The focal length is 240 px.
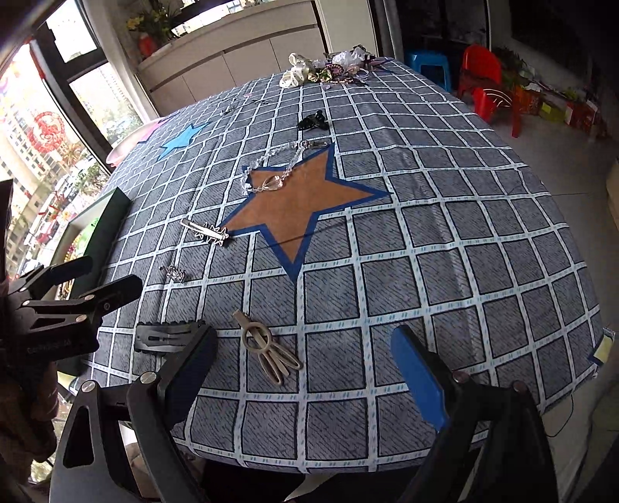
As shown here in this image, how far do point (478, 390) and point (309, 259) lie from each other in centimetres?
13.4

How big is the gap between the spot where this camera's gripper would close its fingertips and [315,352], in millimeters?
19

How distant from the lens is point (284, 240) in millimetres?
182

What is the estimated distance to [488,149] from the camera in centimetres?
18.7

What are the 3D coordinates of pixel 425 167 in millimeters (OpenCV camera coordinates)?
(116, -92, 190)

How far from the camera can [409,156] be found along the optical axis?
0.200 m

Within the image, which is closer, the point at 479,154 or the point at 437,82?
the point at 479,154

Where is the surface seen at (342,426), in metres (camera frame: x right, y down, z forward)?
(0.022, 0.089, 0.108)

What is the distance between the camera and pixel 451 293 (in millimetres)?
131

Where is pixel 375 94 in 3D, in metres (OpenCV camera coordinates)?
(0.113, -0.267, 0.292)

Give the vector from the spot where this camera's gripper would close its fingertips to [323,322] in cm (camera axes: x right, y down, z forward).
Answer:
(1.1, 0.0, 1.5)

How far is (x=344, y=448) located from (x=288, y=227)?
16.0 centimetres

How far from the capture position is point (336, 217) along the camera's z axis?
0.180m

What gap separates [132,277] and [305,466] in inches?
6.54

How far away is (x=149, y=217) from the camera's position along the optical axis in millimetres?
259

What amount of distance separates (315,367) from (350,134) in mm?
244

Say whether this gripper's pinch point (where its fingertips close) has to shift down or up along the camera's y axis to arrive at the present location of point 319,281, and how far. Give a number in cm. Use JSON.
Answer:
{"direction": "up", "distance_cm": 2.5}

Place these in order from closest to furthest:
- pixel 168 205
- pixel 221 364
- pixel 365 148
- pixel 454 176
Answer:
1. pixel 221 364
2. pixel 454 176
3. pixel 365 148
4. pixel 168 205

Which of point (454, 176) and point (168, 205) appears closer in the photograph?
point (454, 176)

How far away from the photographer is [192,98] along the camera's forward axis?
1132 mm

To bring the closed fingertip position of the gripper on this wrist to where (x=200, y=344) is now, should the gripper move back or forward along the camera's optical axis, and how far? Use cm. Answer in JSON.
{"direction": "back", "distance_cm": 3.7}

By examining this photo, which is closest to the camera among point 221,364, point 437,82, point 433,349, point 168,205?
point 433,349

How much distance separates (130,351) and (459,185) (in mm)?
331

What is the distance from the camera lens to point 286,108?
321 mm

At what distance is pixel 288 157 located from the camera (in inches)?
9.48

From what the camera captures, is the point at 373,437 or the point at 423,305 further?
the point at 423,305

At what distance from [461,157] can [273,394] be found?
0.885 feet
